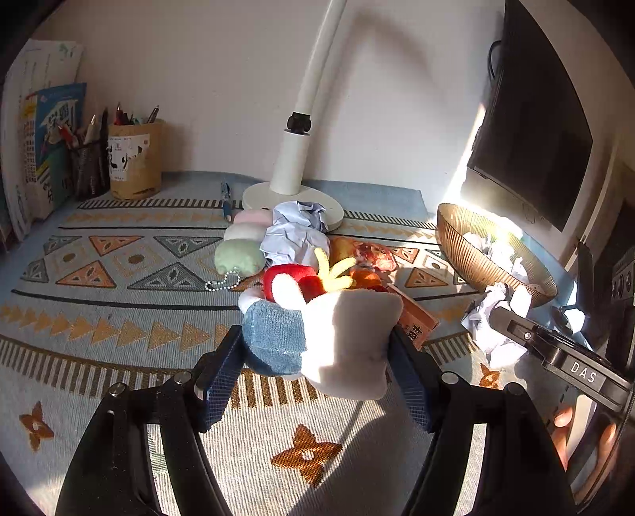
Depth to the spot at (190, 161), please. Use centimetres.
37.0 centimetres
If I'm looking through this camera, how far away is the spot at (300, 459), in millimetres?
113 millimetres
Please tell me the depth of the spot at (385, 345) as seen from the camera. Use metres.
0.103 metres
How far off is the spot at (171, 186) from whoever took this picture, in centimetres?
35.0 centimetres
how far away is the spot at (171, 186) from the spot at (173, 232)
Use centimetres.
15.1 centimetres
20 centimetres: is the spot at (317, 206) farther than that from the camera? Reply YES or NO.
YES
